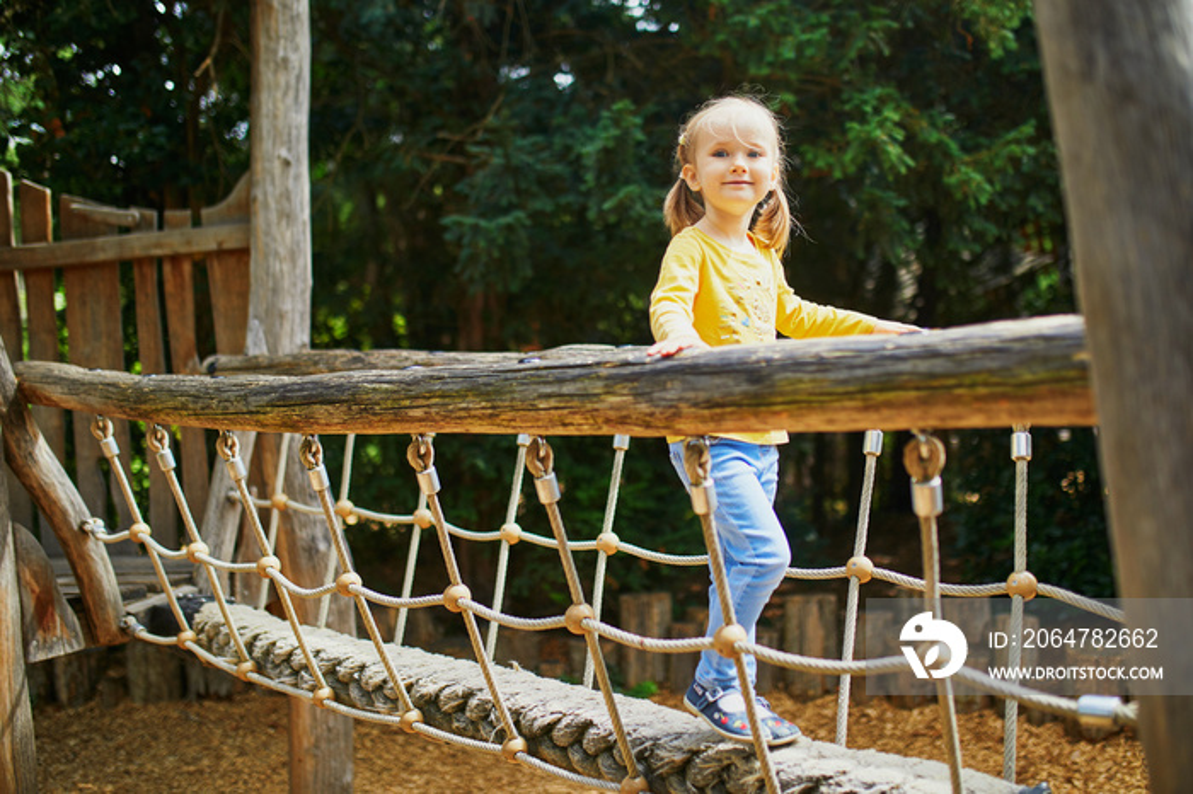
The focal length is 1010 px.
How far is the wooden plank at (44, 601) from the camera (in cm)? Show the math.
Endpoints: (21, 525), (34, 662)
Real size ~ 34.2 cm
Size in the image = sqrt((34 - 21)**2 + (662 - 525)**2) = 138 px
Depth = focal length * real size / size in the image = 1010 * 34.2 / 138 = 250.3 cm
